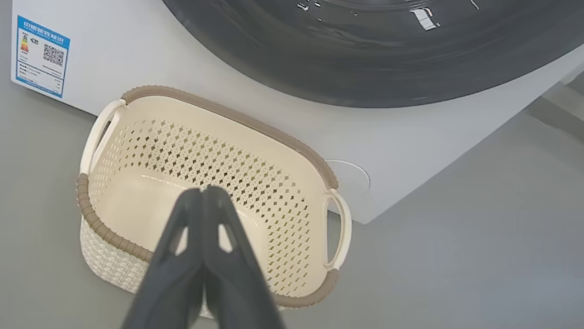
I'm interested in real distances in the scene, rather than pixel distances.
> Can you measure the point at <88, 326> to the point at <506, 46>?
Roughly 48.0 centimetres.
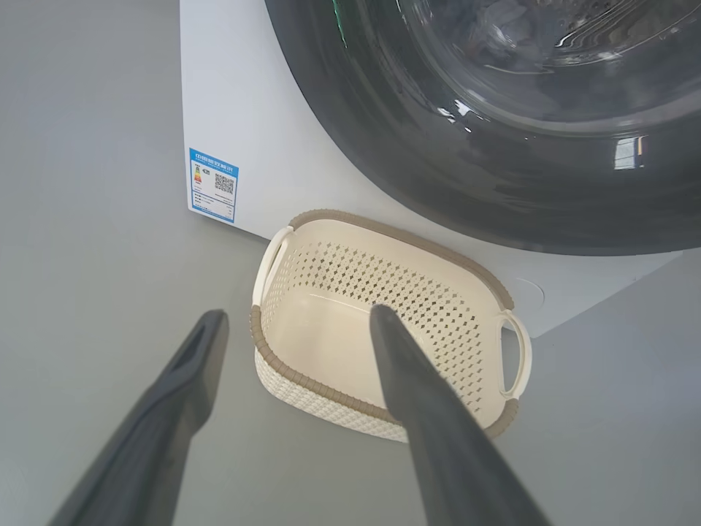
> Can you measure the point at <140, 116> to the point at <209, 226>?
Roughly 28.3 centimetres.
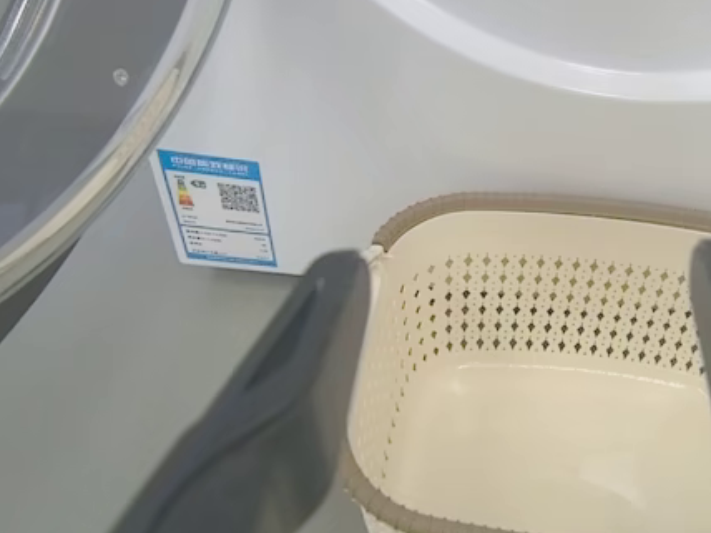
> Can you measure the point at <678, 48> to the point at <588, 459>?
Roughly 27.3 centimetres.
